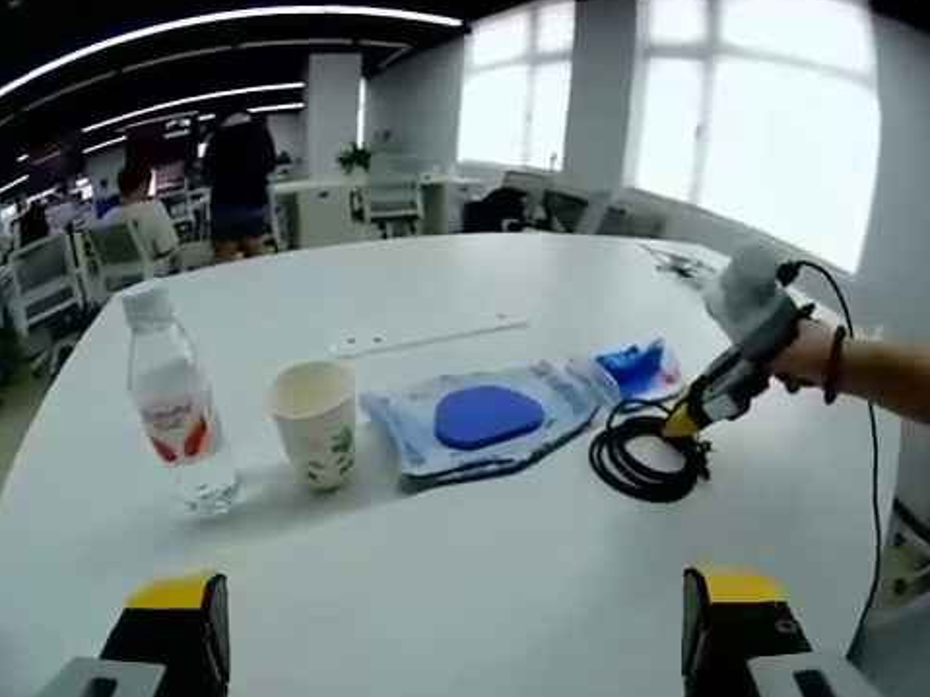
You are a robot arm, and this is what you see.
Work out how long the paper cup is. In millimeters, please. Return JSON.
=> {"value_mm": 95}
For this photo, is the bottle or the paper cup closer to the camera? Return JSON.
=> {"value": "bottle"}
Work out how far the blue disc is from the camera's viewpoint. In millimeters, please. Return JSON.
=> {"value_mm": 372}
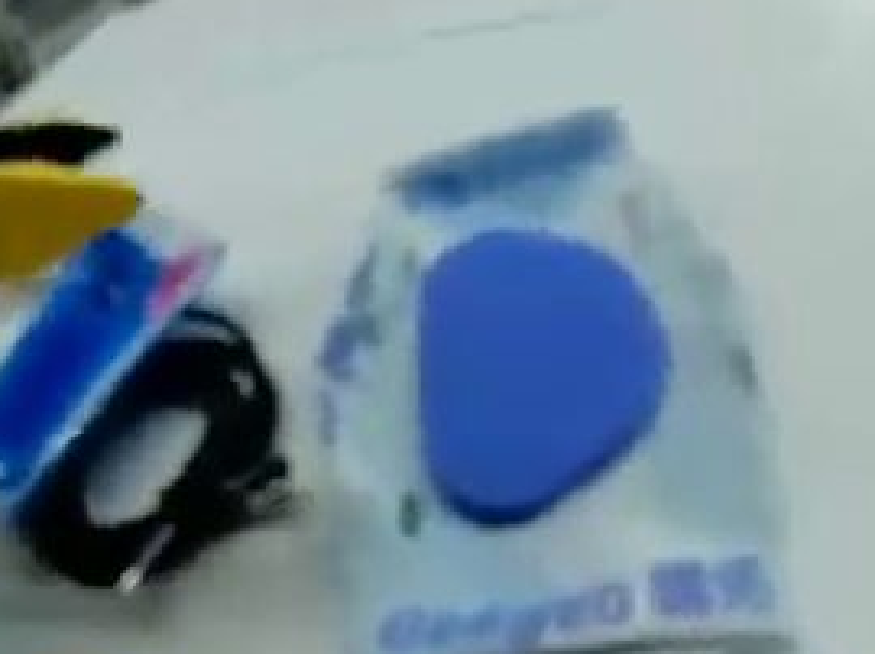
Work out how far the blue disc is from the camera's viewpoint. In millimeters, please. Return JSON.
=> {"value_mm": 201}
